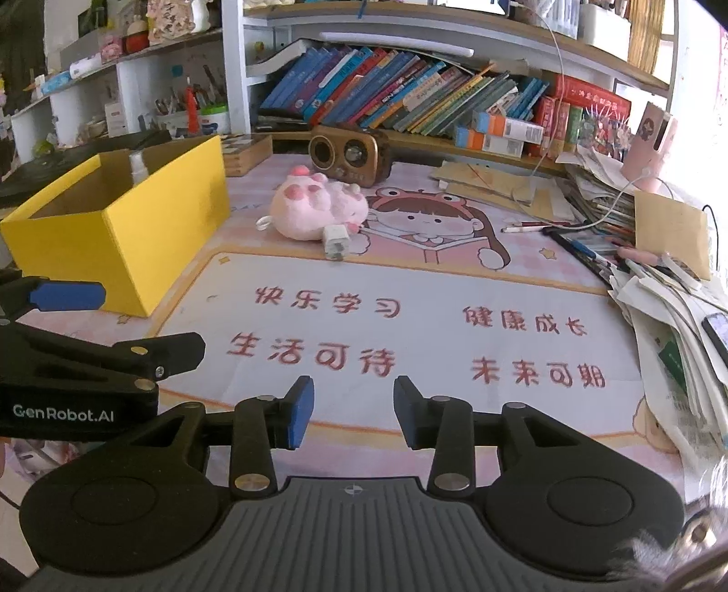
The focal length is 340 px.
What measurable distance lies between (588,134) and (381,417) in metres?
0.704

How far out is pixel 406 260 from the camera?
1.199 feet

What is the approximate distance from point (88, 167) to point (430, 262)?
51.1 centimetres

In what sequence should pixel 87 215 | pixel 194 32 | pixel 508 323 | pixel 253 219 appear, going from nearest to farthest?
1. pixel 87 215
2. pixel 508 323
3. pixel 253 219
4. pixel 194 32

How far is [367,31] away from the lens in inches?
23.16

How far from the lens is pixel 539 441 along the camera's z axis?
0.071 m

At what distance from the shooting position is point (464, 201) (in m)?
0.496

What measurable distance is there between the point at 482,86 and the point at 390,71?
19.4 centimetres

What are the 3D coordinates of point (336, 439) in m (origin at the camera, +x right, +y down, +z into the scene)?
(-0.010, 0.090, 0.212)

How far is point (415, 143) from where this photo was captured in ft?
2.051

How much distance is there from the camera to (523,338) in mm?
282

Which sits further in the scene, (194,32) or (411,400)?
(194,32)

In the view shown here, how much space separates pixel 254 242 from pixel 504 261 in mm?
299

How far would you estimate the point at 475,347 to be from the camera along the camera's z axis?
0.273m

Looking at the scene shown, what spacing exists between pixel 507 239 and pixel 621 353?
214 mm

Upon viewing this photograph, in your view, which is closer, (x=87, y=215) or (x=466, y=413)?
(x=466, y=413)

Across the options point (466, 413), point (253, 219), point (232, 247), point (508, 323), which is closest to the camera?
point (466, 413)

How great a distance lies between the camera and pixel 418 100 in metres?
0.620

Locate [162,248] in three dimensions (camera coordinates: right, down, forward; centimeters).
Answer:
(-18.9, -5.5, 29.9)

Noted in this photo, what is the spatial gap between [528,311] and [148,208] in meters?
0.380

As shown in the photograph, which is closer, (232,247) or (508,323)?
(508,323)

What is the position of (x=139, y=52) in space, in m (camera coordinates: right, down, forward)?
(-0.549, -0.650, 0.564)

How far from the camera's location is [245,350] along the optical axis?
0.267 m
